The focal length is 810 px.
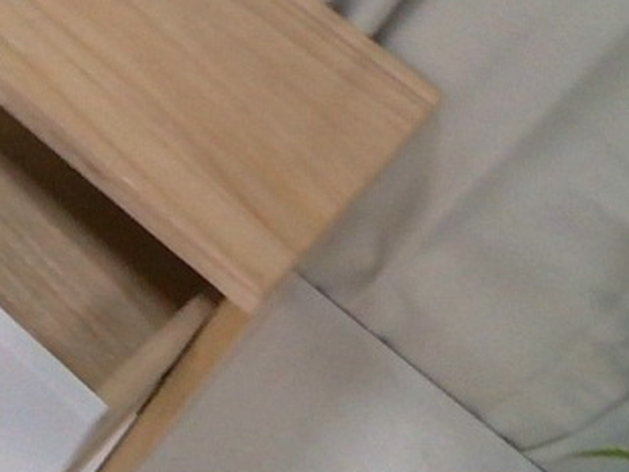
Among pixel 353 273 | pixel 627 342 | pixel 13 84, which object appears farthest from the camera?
pixel 353 273

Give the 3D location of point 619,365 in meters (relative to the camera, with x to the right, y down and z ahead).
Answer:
(0.203, 0.086, 0.568)

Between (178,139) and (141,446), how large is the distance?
0.13 meters

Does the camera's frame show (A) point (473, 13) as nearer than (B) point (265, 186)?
No

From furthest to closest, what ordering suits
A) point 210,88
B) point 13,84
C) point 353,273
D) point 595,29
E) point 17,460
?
1. point 353,273
2. point 595,29
3. point 210,88
4. point 13,84
5. point 17,460

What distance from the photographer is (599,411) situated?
591 mm

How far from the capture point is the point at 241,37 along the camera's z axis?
1.389 feet

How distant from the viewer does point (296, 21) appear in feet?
1.56

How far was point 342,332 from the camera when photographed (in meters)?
0.64

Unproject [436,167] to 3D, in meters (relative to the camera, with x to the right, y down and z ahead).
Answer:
(0.080, -0.046, 0.544)

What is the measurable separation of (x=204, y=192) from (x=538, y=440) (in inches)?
16.41

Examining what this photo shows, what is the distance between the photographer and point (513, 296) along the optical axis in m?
0.58

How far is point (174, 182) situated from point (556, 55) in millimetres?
276

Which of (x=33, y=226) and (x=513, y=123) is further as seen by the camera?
(x=513, y=123)

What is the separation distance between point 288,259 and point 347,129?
12.5 centimetres

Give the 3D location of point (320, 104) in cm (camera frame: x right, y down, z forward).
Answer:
(0.3, -6.8, 41.5)

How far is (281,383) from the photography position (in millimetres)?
568

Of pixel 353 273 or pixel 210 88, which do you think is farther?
pixel 353 273

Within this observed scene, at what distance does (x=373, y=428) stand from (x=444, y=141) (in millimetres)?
207

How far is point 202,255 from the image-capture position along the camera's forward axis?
0.949 feet

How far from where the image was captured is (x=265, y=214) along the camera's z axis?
32.1 centimetres

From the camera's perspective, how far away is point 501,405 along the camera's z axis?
0.63 m

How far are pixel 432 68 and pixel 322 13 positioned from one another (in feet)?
0.25
